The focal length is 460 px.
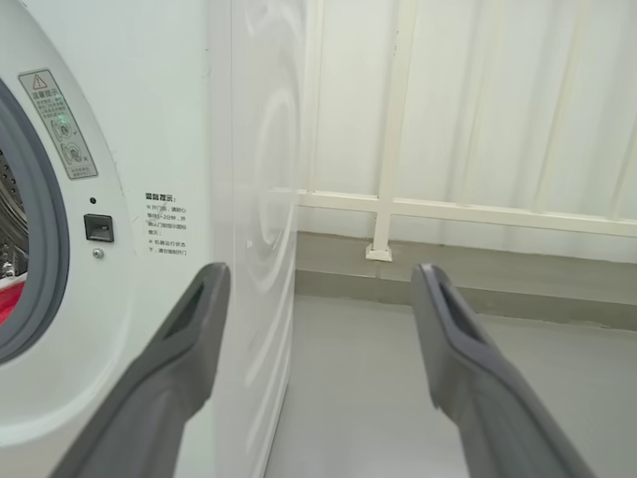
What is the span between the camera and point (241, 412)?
47.9 cm

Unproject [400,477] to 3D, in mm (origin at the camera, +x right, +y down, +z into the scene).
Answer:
(122, 360, 721)

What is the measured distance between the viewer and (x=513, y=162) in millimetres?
1190

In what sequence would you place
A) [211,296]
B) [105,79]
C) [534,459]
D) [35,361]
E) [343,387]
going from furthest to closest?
1. [343,387]
2. [35,361]
3. [105,79]
4. [211,296]
5. [534,459]

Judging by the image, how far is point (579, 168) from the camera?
1.184 meters

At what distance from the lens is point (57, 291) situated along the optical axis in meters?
0.381

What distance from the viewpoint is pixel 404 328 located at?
1.053m

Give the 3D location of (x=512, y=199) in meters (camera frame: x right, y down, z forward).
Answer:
(0.512, -0.105, 1.229)

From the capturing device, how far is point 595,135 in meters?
1.147

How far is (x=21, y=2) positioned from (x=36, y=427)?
0.371m

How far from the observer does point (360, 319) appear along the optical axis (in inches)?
42.06

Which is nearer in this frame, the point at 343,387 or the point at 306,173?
the point at 343,387

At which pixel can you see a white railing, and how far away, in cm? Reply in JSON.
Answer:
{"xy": [548, 222], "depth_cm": 116.4}

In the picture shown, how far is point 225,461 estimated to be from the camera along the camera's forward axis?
17.28 inches

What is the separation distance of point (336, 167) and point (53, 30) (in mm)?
953

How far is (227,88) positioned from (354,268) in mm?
879

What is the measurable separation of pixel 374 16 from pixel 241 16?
0.839 metres

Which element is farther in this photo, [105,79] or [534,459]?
[105,79]
